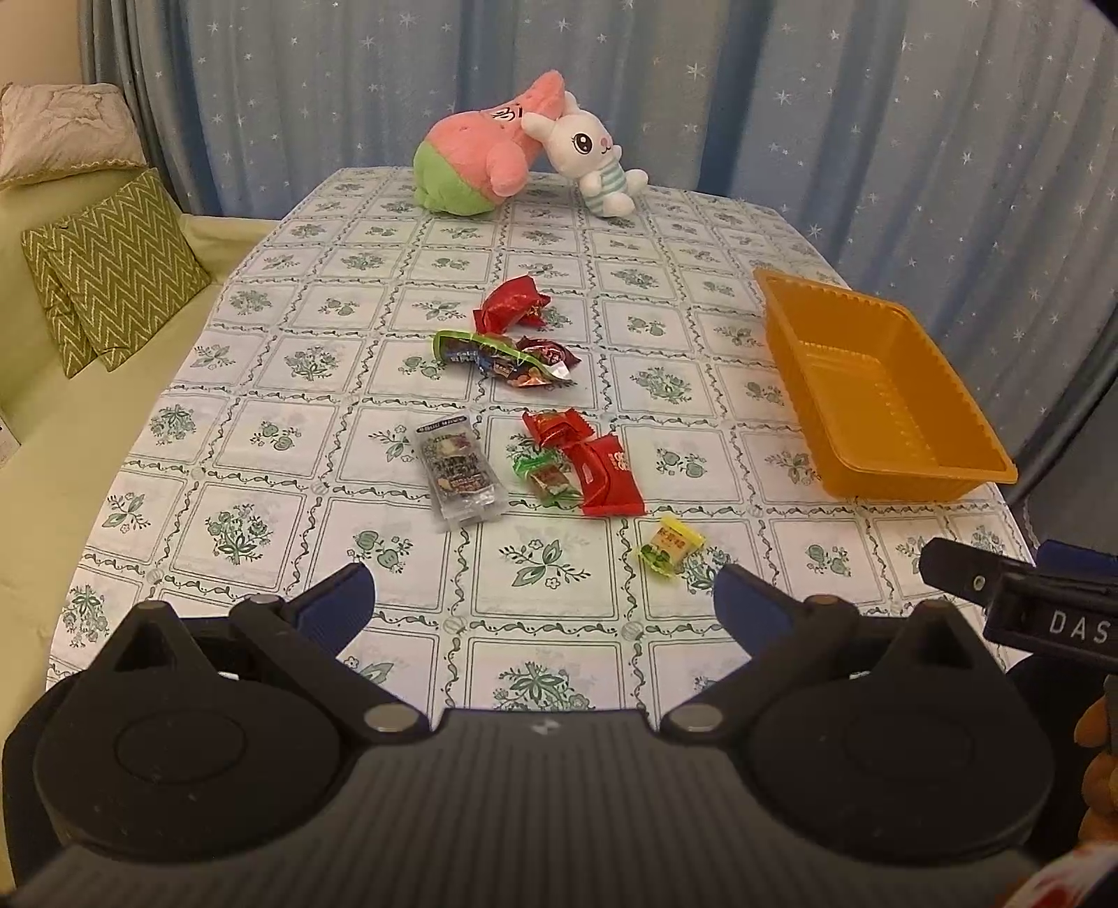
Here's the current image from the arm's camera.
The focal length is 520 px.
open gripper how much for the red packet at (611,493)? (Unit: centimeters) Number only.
3.4
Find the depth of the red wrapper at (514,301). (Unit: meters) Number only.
0.445
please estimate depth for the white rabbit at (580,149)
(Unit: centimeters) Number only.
59.2
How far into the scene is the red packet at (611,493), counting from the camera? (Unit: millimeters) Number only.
336
